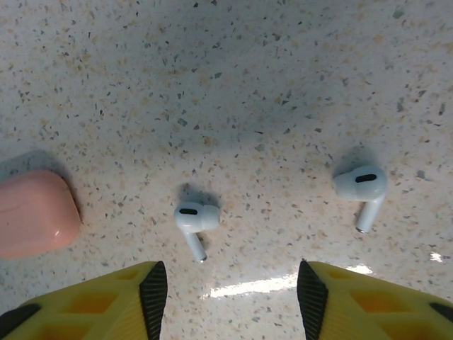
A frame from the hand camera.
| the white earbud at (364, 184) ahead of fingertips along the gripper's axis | 3.2 cm |
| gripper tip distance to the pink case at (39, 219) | 10.9 cm |
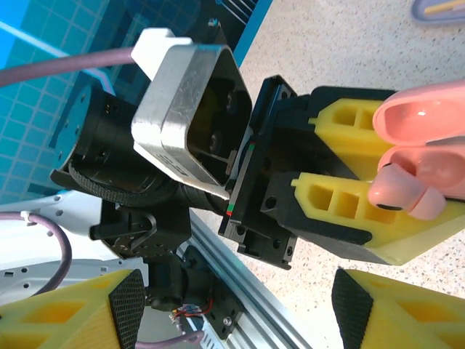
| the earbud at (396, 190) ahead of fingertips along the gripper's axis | 1.4 cm |
